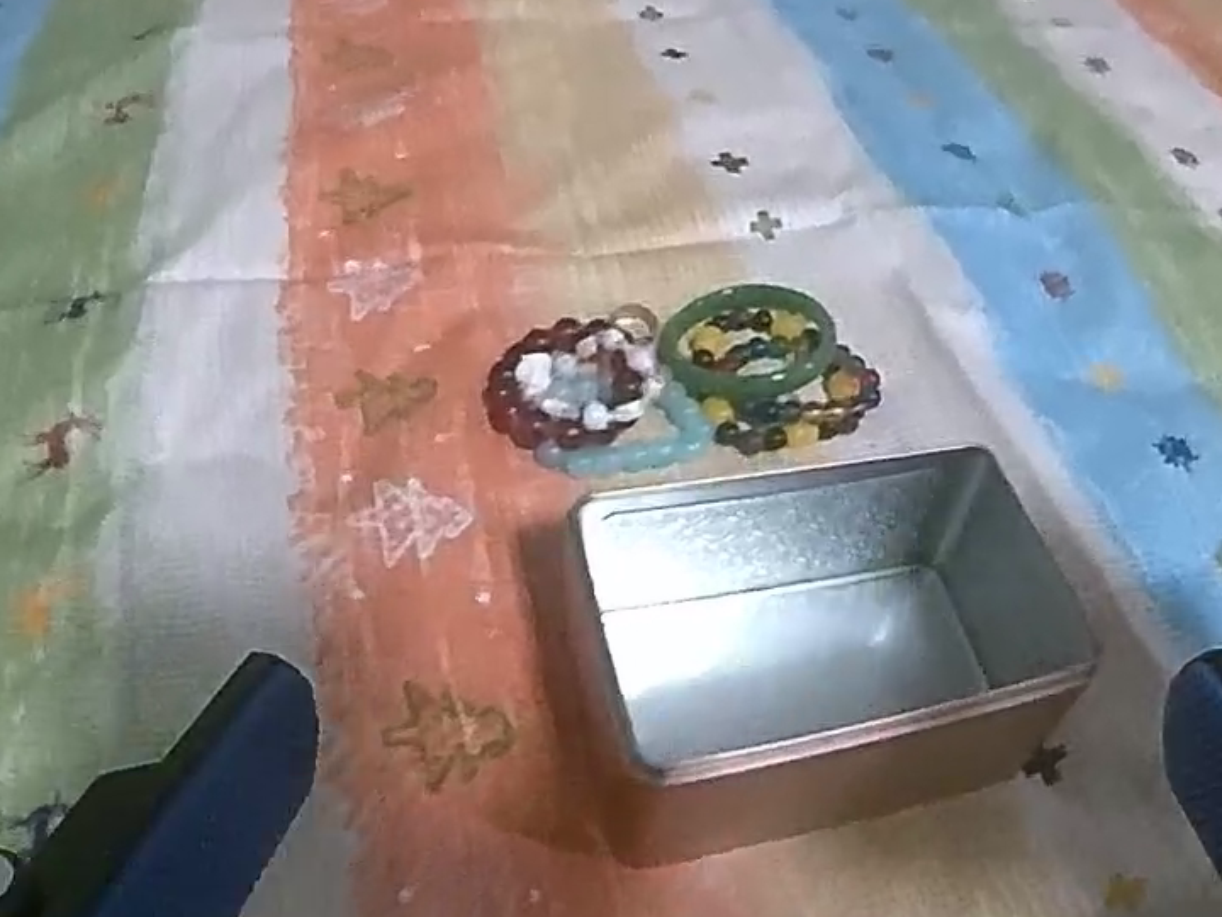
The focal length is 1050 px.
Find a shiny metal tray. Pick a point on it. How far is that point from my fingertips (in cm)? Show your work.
Where the fingertips would meet: pixel (740, 648), depth ≈ 13.1 cm
Shiny metal tray: pixel (822, 646), depth ≈ 35.2 cm
Ahead = object depth - fingertip depth = 35.2 - 13.1 = 22.1 cm
Right of the fingertips ≈ 2.8 cm
Down from the fingertips ≈ 5.8 cm
Straight-line distance = √(ahead² + right² + down²) = √(22.1² + 2.8² + 5.8²) = 23.0 cm
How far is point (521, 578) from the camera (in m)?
0.35
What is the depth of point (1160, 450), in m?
0.45
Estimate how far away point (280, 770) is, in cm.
10.0
